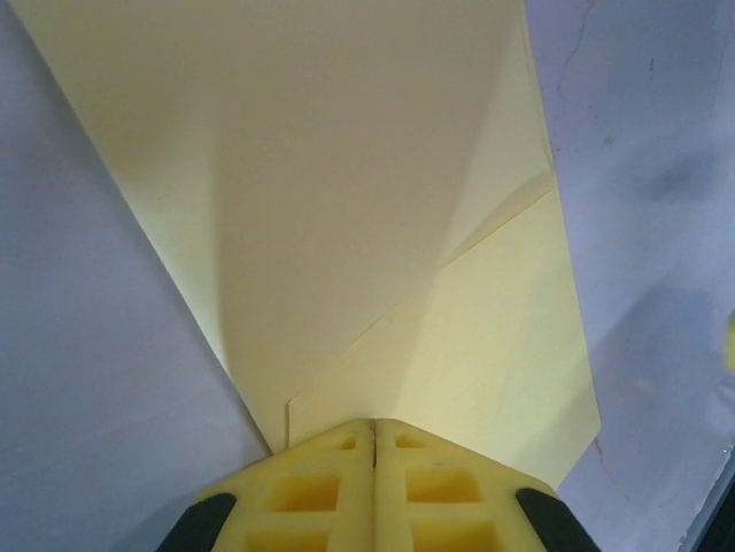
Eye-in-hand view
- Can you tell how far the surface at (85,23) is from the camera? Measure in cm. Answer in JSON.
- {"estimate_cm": 5.8}
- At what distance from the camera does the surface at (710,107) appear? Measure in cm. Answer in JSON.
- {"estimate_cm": 18.5}
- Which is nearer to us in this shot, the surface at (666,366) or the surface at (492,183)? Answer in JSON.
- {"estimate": "surface at (492,183)"}
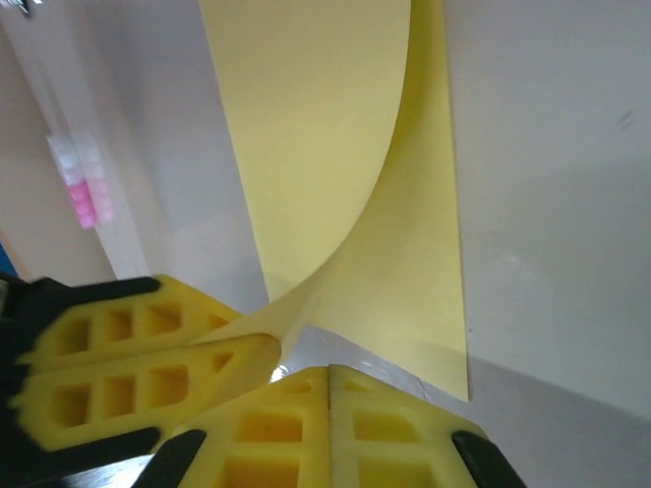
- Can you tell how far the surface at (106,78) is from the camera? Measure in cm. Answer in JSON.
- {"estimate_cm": 28.7}
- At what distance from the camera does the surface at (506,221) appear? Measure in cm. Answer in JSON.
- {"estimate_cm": 9.1}
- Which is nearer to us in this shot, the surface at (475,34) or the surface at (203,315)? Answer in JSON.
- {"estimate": "surface at (475,34)"}
